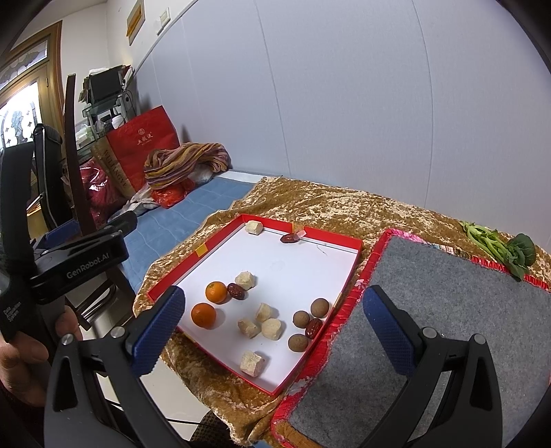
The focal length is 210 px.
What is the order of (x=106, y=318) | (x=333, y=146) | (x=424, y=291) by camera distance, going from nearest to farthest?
(x=424, y=291) → (x=333, y=146) → (x=106, y=318)

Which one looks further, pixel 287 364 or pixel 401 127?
pixel 401 127

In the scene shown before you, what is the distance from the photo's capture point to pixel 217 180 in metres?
0.732

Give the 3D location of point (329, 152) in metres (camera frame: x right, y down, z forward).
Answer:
(0.136, -0.191, 0.489)

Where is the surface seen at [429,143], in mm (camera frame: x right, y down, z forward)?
(308, -172, 317)

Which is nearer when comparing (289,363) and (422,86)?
(289,363)

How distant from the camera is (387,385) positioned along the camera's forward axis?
0.158m

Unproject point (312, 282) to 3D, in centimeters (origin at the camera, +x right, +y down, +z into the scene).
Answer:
(5.7, 7.6, 30.7)

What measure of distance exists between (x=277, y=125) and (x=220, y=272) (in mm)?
418

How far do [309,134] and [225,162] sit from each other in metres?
0.368

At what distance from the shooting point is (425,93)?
0.264 m

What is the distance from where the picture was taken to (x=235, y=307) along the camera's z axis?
0.953 ft

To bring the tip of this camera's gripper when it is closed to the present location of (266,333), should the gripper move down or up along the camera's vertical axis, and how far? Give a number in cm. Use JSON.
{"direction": "down", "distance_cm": 8.6}

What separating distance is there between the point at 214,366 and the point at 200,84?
33.32 inches

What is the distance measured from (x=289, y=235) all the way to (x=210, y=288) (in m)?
0.173

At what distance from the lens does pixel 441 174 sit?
329 mm

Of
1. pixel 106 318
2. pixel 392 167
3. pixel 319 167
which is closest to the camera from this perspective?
pixel 392 167

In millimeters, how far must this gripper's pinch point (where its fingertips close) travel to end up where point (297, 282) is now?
191

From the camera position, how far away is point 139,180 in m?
0.675

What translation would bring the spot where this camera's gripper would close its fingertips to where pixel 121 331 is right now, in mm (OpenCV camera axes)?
(-62, 4, -66)

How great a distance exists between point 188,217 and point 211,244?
0.203 metres

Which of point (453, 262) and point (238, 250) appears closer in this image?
point (453, 262)

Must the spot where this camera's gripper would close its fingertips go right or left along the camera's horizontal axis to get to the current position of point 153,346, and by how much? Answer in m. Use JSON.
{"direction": "left", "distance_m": 0.050}

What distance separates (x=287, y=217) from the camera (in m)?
0.453

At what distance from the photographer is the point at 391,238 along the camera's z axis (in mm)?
331

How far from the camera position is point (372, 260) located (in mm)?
307

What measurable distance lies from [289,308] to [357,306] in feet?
0.298
